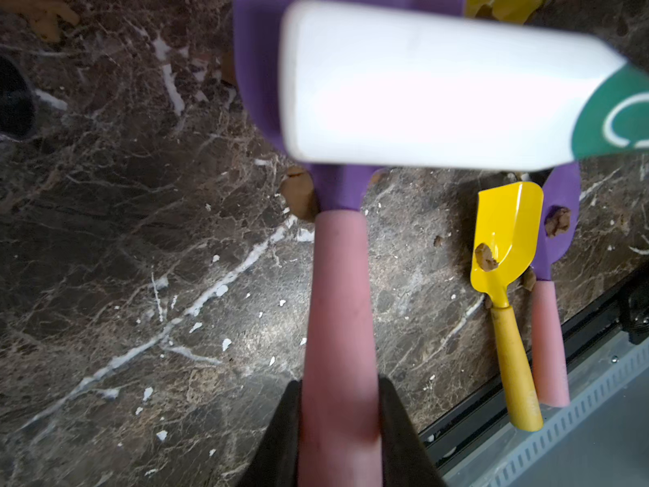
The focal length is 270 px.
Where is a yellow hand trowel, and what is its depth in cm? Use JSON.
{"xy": [509, 205], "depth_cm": 23.1}
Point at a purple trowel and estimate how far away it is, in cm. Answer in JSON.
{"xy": [563, 183], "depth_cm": 24.8}
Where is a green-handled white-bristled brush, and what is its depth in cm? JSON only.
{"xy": [403, 88], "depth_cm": 6.2}
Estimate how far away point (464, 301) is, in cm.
24.7
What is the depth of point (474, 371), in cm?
26.3
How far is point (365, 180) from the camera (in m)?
0.09
